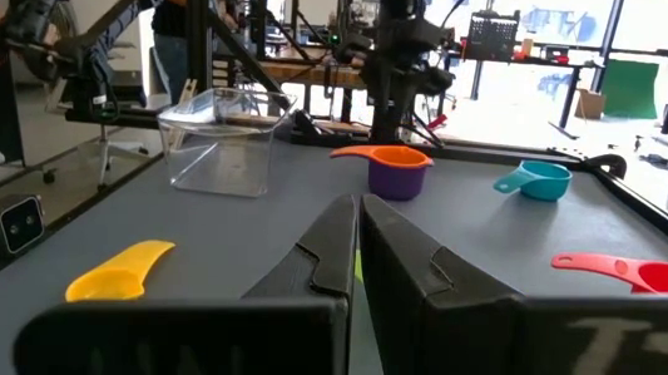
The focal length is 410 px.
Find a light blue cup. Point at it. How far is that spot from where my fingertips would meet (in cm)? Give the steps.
Where the fingertips would meet: pixel (365, 219), depth ≈ 10.9 cm
Light blue cup: pixel (542, 178), depth ≈ 57.3 cm
Forward = object depth - fingertip depth = 57.3 - 10.9 = 46.4 cm
Right of the fingertips ≈ 29.4 cm
Down from the fingertips ≈ 2.2 cm
Straight-line distance = √(forward² + right² + down²) = √(46.4² + 29.4² + 2.2²) = 55.0 cm
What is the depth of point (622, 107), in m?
3.82
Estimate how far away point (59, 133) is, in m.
3.03
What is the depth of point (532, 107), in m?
3.97
